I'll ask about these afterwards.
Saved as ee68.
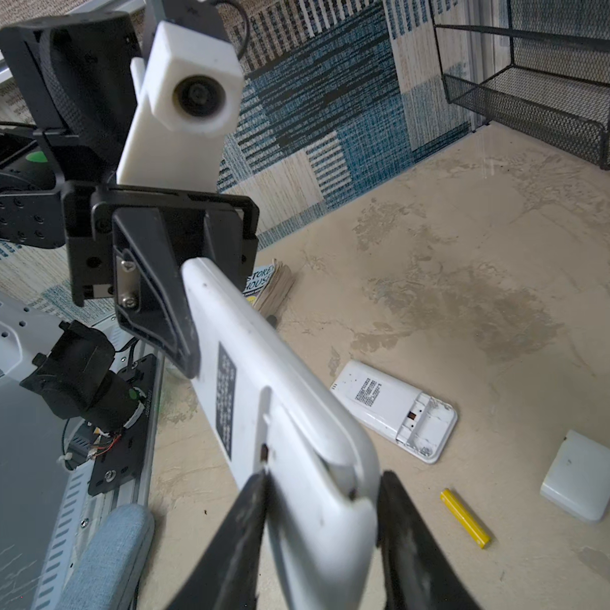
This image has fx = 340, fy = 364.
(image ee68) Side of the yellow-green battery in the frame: right.
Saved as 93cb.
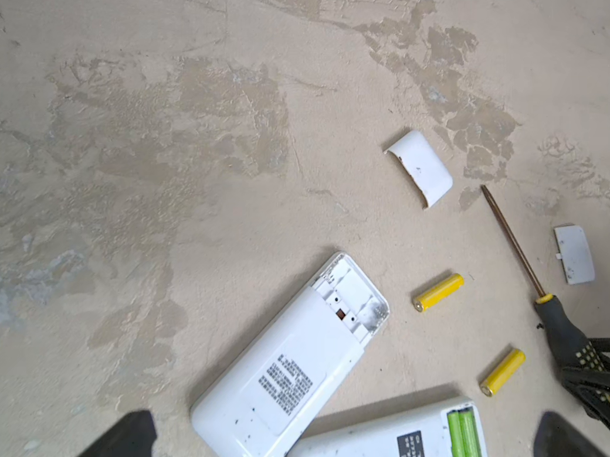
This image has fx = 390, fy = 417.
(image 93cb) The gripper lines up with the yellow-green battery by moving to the right.
